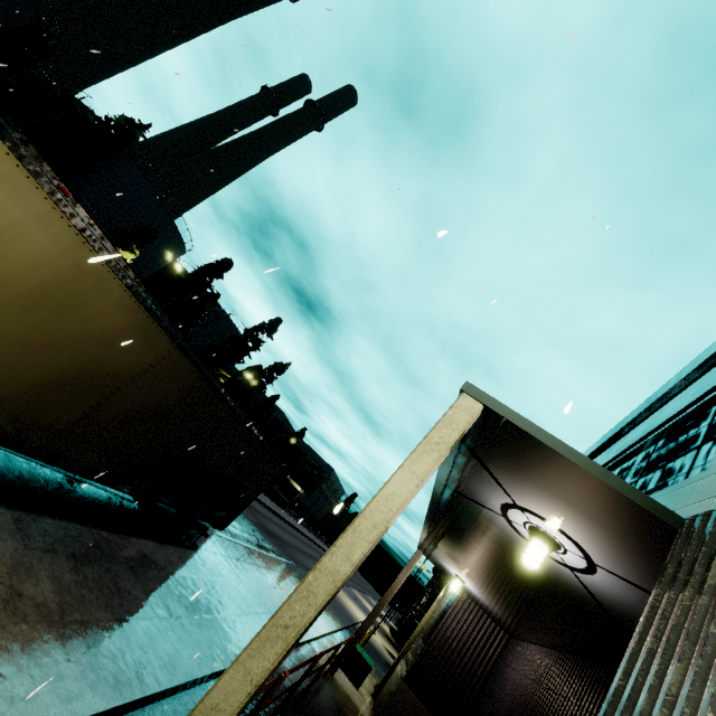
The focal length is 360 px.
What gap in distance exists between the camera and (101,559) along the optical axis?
6590mm

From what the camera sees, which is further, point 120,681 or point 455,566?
point 455,566

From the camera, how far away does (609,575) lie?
4133 millimetres

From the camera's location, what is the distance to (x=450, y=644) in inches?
480

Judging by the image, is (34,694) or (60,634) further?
(60,634)

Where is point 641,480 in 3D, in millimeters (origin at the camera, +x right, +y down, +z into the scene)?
(3682, 1591, 4648)

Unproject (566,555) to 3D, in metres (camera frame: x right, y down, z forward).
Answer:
(2.67, 2.53, 4.59)

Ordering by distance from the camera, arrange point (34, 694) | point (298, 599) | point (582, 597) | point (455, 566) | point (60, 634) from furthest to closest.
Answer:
1. point (455, 566)
2. point (582, 597)
3. point (60, 634)
4. point (34, 694)
5. point (298, 599)

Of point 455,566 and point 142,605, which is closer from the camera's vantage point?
point 142,605

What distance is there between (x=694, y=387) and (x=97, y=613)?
9.01m

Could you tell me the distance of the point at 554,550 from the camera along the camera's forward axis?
15.6ft

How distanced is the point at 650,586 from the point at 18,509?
8734 millimetres

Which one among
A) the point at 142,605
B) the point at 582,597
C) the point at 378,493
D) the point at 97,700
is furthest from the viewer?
the point at 142,605

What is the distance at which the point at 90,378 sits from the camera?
5516mm

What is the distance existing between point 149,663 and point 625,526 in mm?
6864

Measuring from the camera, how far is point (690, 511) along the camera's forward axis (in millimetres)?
2820

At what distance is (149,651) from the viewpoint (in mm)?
5730

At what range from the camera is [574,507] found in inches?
145

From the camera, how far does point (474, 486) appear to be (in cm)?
523

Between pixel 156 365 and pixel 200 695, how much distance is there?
591 centimetres

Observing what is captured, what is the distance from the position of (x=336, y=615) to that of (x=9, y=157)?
27.2m

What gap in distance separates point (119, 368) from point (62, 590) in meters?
3.29

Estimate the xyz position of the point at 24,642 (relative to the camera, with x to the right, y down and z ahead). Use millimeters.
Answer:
(-3819, 3256, 4094)
